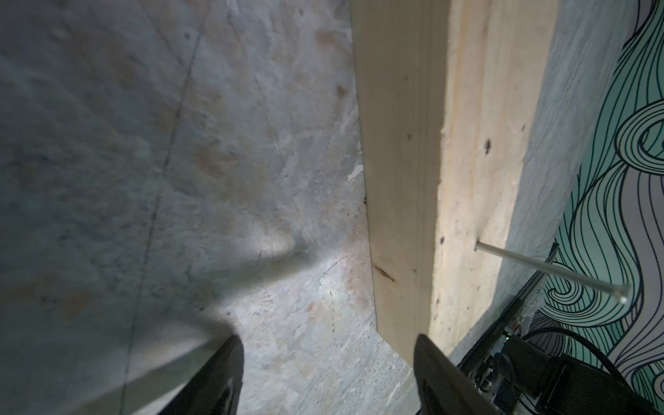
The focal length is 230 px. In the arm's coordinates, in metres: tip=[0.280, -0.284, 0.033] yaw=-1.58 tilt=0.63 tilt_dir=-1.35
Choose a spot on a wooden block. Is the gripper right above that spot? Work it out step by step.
Wooden block: pixel (450, 61)
Spot straight below the gripper: (299, 309)
Offset right in the picture ≈ 0.030 m
Offset up in the picture ≈ 0.094 m
Picture right, in the arm's axes = (cos(yaw), sin(yaw)) = (cos(-1.58), sin(-1.58)) = (-0.009, -1.000)
Picture up, in the arm's axes = (-sin(yaw), cos(yaw)) = (1.000, -0.009)
Move = offset right · picture right + offset up · picture up = 0.030 · (-0.009, -1.000) + 0.094 · (1.000, -0.009) = (0.094, -0.031) m
New position = tip + move = (0.280, -0.284) + (0.094, -0.031) = (0.374, -0.315) m
Length of the move = √(0.094² + (-0.031)²) = 0.099 m
Lined up (within 0.02 m)? 0.099 ≥ 0.02, so no
